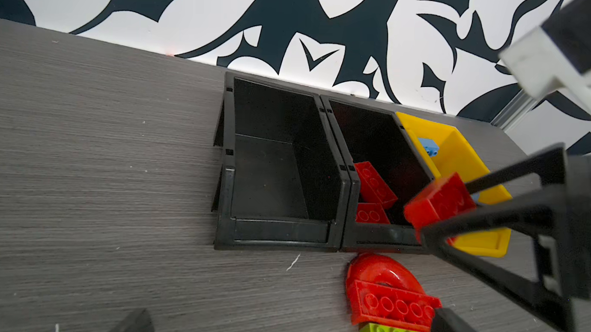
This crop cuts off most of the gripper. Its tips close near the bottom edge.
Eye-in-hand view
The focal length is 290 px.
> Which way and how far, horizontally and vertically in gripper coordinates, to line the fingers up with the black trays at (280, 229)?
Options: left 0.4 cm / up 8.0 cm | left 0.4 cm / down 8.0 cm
left 0.4 cm / down 8.0 cm
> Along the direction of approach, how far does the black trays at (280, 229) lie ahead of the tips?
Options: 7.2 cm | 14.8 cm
14.8 cm
